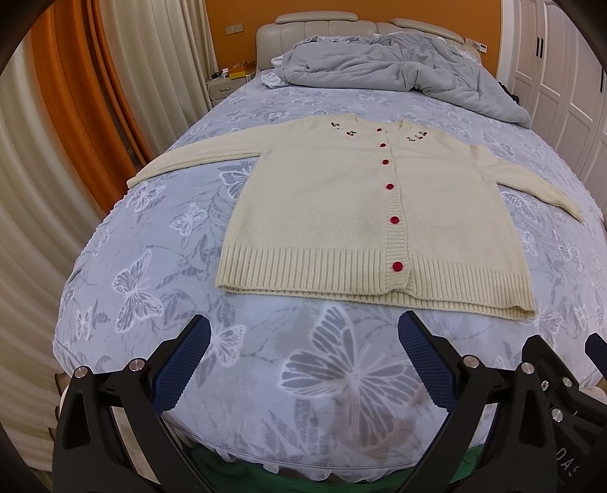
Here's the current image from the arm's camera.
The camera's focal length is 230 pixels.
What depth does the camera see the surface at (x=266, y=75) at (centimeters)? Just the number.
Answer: 89.3
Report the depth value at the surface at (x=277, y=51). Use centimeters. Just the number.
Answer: 125.9
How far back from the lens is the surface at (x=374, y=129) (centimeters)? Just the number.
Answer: 51.7
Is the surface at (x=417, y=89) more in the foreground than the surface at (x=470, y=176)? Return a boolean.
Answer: false
